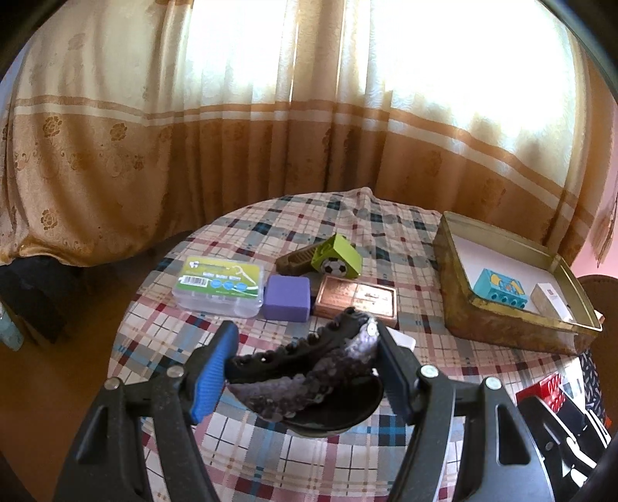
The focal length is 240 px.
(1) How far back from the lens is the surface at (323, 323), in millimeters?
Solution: 201 mm
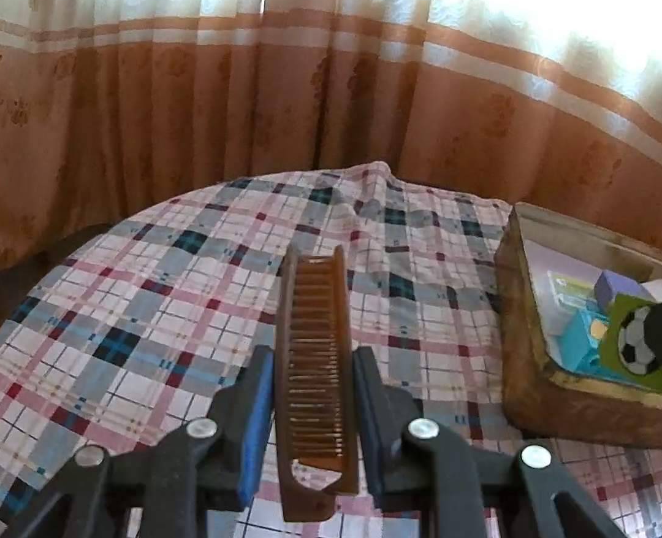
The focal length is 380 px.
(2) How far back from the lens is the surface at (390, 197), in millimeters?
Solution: 371 mm
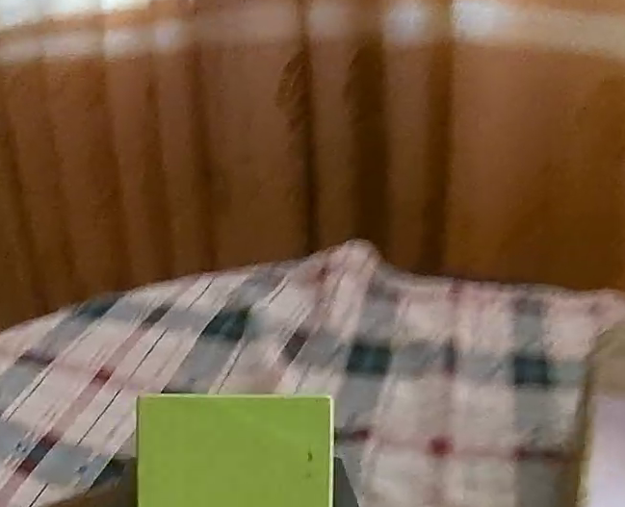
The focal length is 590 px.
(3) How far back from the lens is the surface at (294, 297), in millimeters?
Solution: 318 mm
